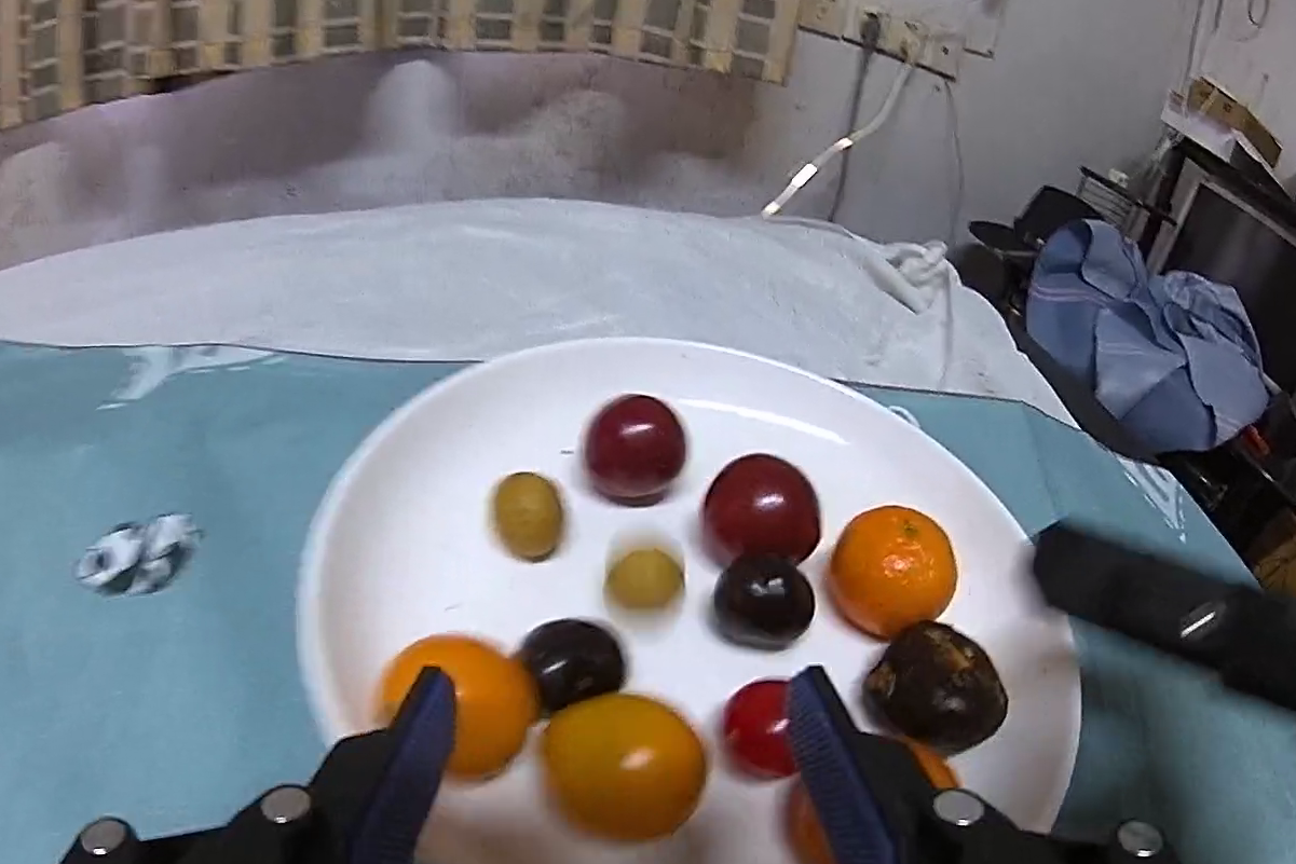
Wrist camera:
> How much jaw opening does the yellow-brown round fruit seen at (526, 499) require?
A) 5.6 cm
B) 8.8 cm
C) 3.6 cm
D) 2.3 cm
D
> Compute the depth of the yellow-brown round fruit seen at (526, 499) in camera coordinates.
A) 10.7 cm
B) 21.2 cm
B
